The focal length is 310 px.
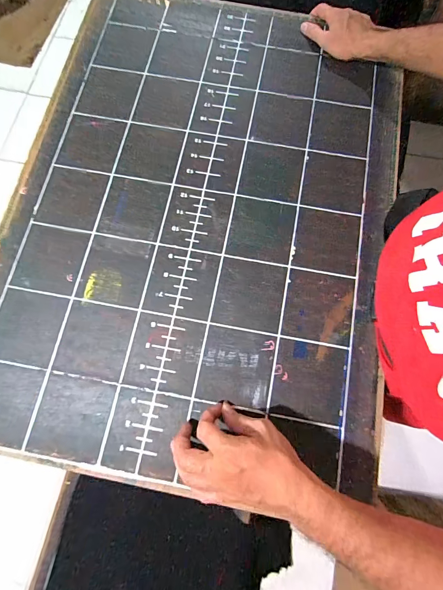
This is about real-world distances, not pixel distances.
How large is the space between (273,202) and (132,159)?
23.9 centimetres

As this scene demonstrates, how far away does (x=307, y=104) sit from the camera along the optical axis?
1.534 ft

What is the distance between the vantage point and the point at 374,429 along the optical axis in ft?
1.38

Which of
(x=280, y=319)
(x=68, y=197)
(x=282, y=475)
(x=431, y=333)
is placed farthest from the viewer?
(x=68, y=197)

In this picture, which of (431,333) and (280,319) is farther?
(280,319)

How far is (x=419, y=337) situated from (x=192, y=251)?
1.020 feet

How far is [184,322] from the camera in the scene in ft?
1.51

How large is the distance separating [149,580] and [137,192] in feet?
4.66

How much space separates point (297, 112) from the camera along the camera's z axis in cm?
47.0

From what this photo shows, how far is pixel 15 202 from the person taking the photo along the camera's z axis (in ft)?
1.66

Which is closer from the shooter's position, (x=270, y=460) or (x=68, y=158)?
(x=270, y=460)

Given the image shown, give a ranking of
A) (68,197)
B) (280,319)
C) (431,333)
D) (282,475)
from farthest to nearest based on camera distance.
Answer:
(68,197) → (280,319) → (282,475) → (431,333)

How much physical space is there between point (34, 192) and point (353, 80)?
0.57m

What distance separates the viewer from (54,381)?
47.3cm

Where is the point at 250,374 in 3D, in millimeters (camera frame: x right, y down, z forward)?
(45, 98, 444)

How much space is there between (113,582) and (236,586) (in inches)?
16.78

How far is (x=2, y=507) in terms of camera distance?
5.131 feet

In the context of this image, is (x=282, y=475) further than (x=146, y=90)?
No

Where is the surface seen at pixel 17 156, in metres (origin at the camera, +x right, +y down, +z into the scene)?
(-1.016, -0.736, 1.583)

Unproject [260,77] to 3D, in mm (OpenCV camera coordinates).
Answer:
(71, -389, 479)

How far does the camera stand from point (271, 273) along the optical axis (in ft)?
1.48

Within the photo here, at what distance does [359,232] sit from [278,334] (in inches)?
7.69

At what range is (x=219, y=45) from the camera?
48.8 centimetres
